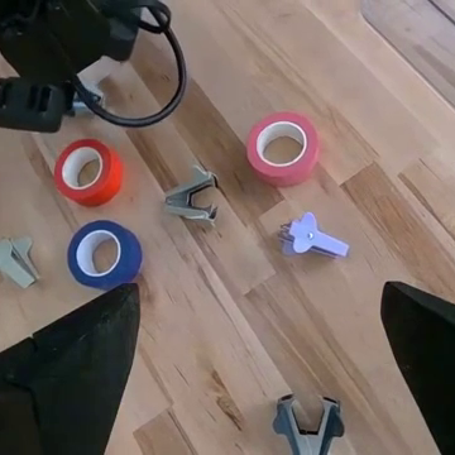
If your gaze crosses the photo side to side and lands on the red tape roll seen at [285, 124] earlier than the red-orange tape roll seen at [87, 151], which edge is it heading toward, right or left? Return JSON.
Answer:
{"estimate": "left"}
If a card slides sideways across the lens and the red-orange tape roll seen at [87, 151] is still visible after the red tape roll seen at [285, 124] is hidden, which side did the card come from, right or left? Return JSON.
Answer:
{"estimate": "right"}
